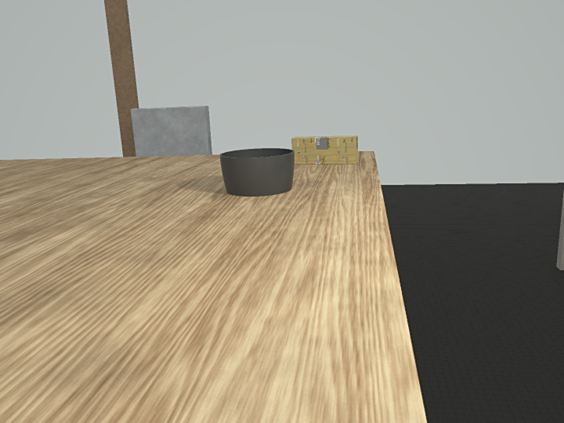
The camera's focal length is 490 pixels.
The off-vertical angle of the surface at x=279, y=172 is 6 deg.
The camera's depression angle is 14 deg.
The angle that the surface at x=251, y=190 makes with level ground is 80 deg.
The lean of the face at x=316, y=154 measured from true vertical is 0 deg.
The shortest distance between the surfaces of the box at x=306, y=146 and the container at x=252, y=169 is 6.7 inches.
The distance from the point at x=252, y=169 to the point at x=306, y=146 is 10.5 inches.
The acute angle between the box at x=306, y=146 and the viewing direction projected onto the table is 74 deg.
